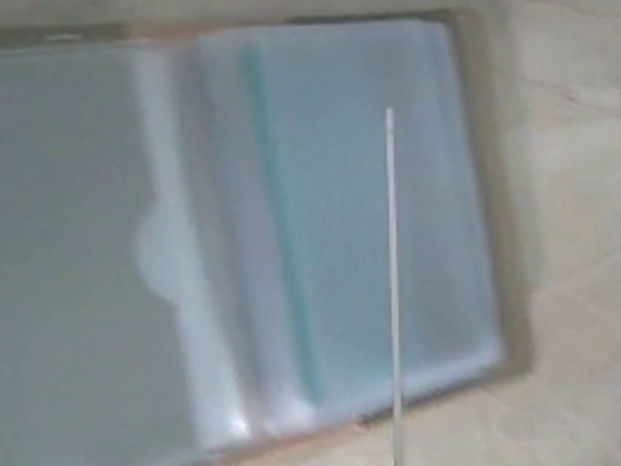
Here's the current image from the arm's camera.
In terms of distance to the camera, which is greater: the surface at 615,149 or the surface at 274,281? -> surface at 615,149
Does the surface at 429,462 fall at a range of less than 30 centimetres from the camera? (yes/no) -> Yes.
Need depth of the surface at 612,219 from the camera. In cm, please. No need to be exact. Leave out the unit. -> 28
